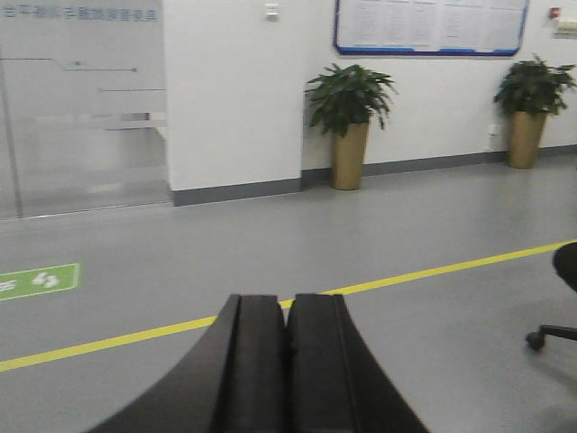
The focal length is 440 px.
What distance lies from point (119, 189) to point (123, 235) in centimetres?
46.6

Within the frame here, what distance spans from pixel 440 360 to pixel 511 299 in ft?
1.98

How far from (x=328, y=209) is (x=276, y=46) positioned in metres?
1.16

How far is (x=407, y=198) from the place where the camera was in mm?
3268

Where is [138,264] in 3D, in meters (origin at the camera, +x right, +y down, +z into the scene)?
(-0.688, 0.338, 2.200)

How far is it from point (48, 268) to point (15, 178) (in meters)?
0.81

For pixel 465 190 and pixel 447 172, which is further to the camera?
pixel 447 172

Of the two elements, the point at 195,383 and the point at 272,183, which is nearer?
the point at 195,383

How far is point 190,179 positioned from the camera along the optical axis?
302.8 centimetres

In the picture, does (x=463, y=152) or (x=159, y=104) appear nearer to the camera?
(x=159, y=104)

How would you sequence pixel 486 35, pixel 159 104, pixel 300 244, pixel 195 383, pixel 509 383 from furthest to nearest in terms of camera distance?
pixel 486 35 > pixel 159 104 > pixel 300 244 > pixel 509 383 > pixel 195 383

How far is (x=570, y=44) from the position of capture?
167.88 inches

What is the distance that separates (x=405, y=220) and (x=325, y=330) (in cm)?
284.6

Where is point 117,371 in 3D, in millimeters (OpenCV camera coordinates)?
(-526, 575, 1468)

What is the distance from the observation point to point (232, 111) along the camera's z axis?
3.01 m

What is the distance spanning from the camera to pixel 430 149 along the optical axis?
4.02 m

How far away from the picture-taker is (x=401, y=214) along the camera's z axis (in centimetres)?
294.6

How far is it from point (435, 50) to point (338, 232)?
2.07m

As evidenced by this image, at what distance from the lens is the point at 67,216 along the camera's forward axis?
2.79 metres

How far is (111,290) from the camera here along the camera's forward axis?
1962 millimetres

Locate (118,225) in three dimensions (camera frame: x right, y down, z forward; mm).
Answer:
(-960, 173, 2688)

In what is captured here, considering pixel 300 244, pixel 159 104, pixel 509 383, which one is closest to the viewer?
pixel 509 383

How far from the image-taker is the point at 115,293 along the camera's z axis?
1.94 metres
